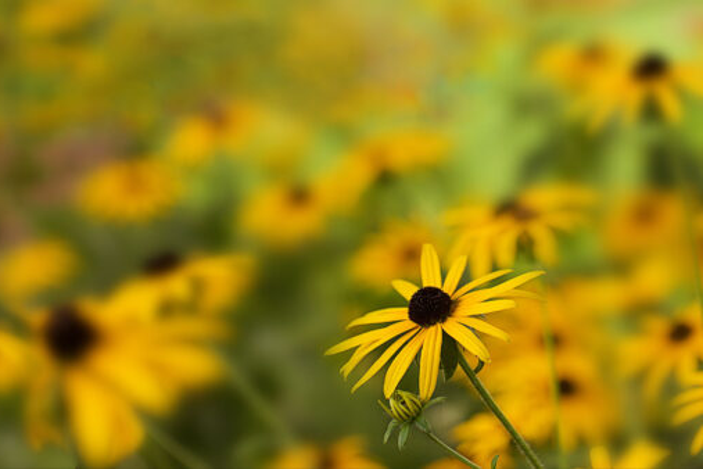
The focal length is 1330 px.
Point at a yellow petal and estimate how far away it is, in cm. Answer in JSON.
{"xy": [430, 361], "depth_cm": 40.2}
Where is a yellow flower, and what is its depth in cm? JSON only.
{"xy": [431, 322], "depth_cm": 41.9}
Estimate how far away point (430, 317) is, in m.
0.421
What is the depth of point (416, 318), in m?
0.421
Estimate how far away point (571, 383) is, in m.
0.595
